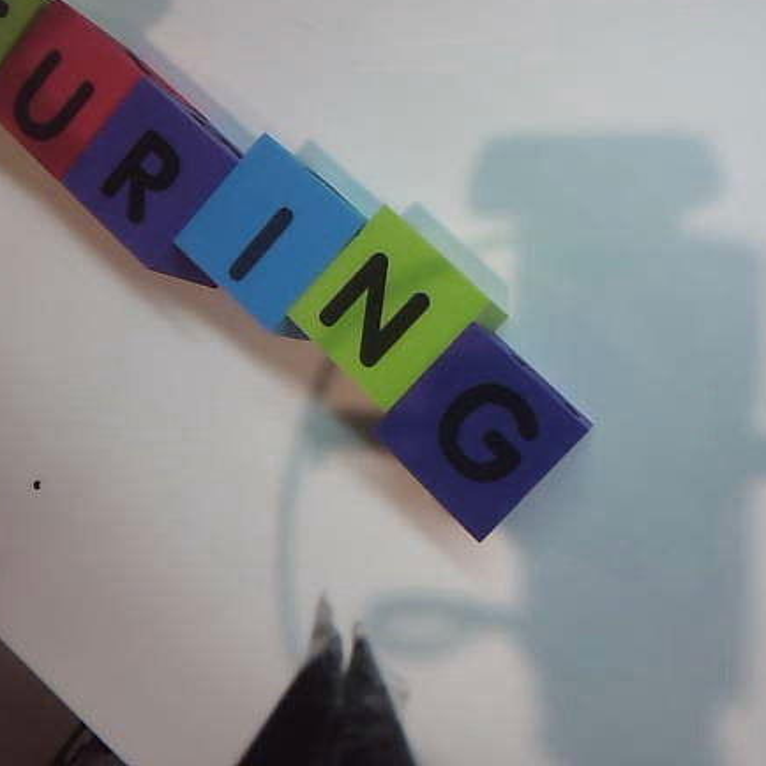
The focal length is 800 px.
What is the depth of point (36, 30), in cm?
30.3
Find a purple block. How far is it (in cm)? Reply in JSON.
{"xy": [480, 429], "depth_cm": 25.4}
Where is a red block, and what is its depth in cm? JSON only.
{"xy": [64, 78], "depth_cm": 29.8}
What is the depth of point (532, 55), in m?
0.311
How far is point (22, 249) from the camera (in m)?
0.356
